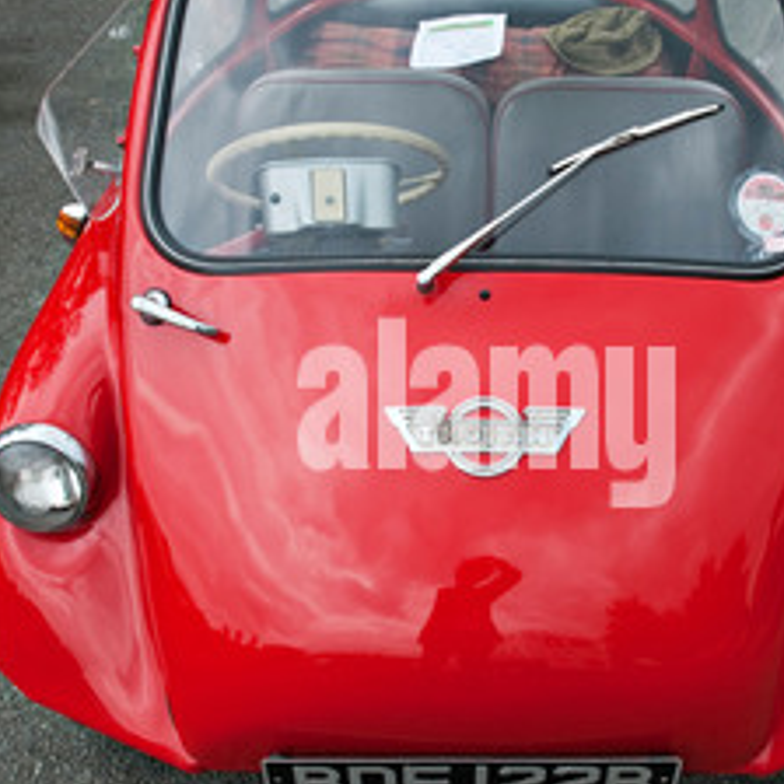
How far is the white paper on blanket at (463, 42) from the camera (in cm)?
283.2
